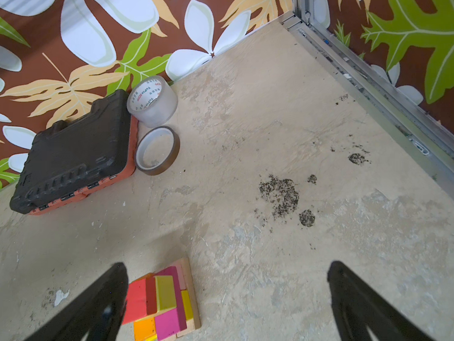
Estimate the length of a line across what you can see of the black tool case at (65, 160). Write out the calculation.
Physical size ≈ 27.8 cm
Opposite edges: (16, 185), (138, 126)
Size in pixels = √((138 - 16)² + (185 - 126)²) = 136 px
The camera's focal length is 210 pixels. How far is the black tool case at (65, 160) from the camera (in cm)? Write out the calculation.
Distance from the camera = focal length × physical size / size in pixels = 210 × 27.8 / 136 = 42.9 cm
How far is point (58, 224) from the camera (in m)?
0.41
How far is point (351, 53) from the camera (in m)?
0.39
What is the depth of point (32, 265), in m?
0.39
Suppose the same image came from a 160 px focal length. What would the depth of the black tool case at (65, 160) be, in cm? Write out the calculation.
Distance from the camera = focal length × physical size / size in pixels = 160 × 27.8 / 136 = 32.7 cm
